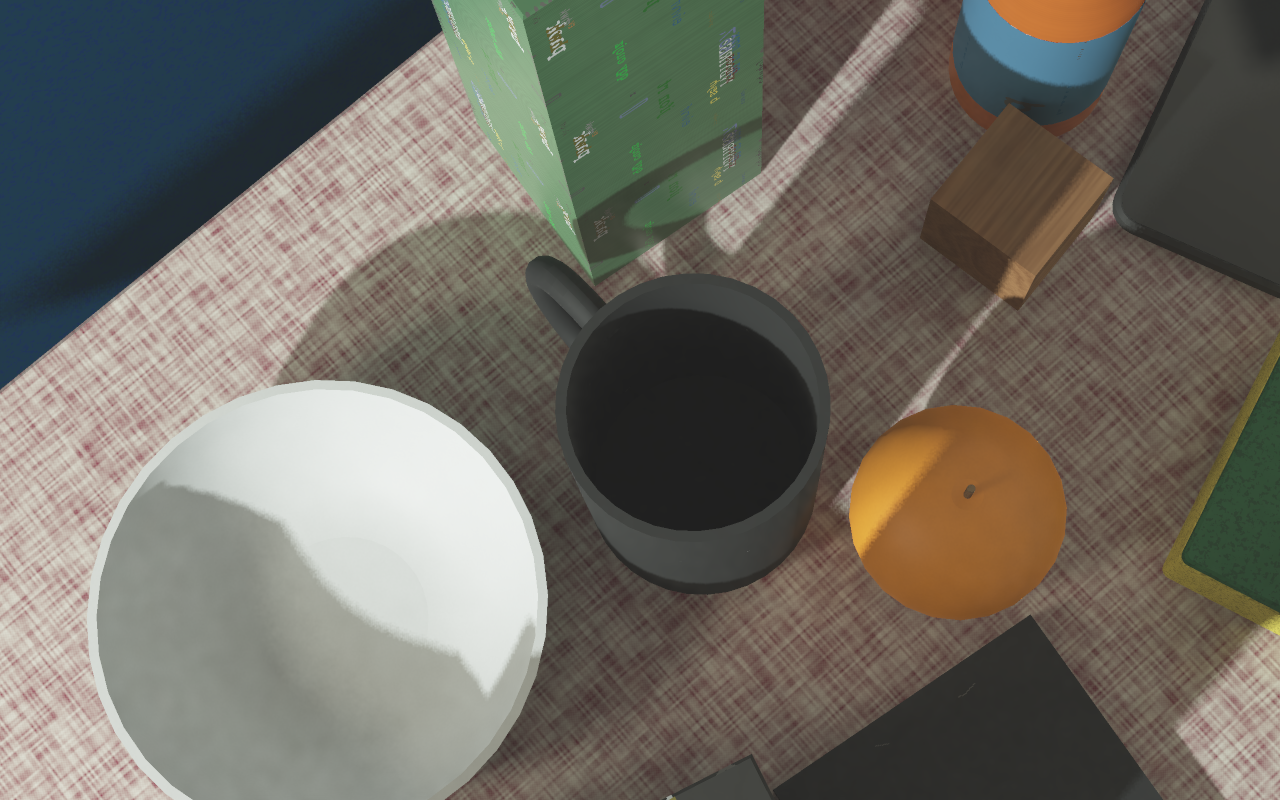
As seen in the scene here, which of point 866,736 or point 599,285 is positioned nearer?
point 866,736

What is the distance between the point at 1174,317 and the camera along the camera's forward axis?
0.654 metres

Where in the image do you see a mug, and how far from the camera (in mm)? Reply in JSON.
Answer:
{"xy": [688, 422], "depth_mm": 651}

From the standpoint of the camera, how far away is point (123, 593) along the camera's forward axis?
0.620 m

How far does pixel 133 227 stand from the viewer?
1.292 metres

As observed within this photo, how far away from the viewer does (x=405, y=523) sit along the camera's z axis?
2.125ft

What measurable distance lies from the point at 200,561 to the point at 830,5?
0.937 feet

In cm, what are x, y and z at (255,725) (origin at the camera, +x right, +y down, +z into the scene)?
(-12.3, 10.4, 63.3)

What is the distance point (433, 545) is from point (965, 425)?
178mm

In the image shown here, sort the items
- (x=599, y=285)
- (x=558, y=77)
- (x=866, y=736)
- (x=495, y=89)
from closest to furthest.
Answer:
(x=558, y=77) < (x=495, y=89) < (x=866, y=736) < (x=599, y=285)

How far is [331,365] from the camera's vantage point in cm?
66.6

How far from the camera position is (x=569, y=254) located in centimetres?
67.0

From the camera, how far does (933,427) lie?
0.596m

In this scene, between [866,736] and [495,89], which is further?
[866,736]

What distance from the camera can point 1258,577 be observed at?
0.598m

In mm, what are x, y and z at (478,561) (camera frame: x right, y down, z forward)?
(-52, 52, 637)

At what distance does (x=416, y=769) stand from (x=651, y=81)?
0.230m

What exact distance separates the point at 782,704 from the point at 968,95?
21.2 centimetres
